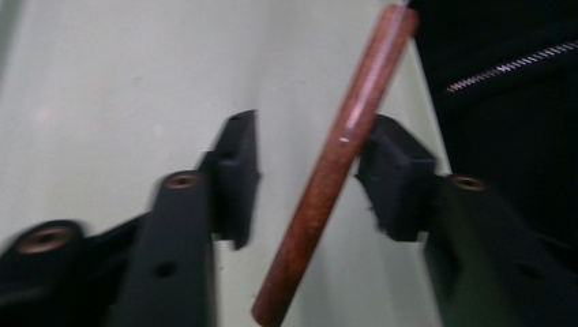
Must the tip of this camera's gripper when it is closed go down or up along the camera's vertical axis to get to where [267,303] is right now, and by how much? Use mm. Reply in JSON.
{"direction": "down", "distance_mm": 47}

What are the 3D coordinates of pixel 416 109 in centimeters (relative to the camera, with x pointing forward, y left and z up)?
(17.9, -7.7, 3.3)

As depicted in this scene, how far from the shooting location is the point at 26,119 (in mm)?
178

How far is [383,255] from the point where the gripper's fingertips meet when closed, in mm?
83

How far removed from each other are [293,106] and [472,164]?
0.361 ft

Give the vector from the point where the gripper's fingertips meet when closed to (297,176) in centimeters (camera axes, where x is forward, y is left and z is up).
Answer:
(6.0, 0.0, -1.2)

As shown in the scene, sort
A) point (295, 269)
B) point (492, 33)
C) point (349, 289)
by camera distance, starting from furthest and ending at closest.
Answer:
point (492, 33)
point (349, 289)
point (295, 269)

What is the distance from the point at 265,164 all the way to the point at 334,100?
0.06 metres

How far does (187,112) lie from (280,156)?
64mm

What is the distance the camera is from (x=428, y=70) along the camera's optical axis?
0.19 meters

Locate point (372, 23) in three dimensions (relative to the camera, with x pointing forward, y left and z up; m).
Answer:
(0.204, -0.058, 0.097)

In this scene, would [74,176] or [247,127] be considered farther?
[74,176]

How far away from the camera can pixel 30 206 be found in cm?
16.1

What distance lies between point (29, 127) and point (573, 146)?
0.993 ft

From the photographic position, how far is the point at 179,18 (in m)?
0.20

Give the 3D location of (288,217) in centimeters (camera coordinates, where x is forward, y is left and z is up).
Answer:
(16.0, 0.0, -2.9)

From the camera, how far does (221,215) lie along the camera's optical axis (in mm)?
86

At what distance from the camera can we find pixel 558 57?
0.15 meters

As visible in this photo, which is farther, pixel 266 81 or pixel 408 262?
pixel 266 81

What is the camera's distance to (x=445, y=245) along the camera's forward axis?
0.235 feet

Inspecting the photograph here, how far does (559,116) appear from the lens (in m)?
0.15

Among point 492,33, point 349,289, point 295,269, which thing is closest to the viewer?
point 295,269

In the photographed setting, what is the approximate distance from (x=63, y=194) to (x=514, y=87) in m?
0.26

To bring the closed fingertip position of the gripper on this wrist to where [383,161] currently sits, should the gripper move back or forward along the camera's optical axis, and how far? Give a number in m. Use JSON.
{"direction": "back", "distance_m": 0.020}

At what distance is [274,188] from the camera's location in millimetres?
166

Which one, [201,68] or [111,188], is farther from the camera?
[201,68]
